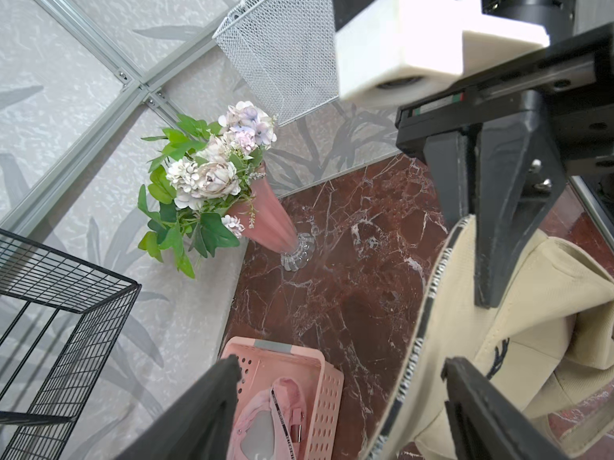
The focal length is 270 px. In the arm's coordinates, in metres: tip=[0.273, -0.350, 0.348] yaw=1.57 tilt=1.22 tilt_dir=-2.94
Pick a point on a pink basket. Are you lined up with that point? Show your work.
Pink basket: at (276, 354)
Spot straight below the gripper: (475, 433)
Offset right in the image ≈ -0.282 m
Offset up in the image ≈ 0.108 m
Image right, in the arm's axes = (cos(yaw), sin(yaw)) = (cos(1.57), sin(1.57)) = (0.001, 1.000)
Image up, in the arm's axes = (-sin(yaw), cos(yaw)) = (-1.000, 0.001)
Move = offset right × image right + offset up × image up = -0.282 × (0.001, 1.000) + 0.108 × (-1.000, 0.001) = (-0.108, -0.282) m
Goal = tip + move = (0.273, -0.350) + (-0.108, -0.282) = (0.165, -0.632) m
Length of the move = √((-0.108)² + (-0.282)²) = 0.302 m
Lined up (within 0.02 m)? 0.302 ≥ 0.02, so no
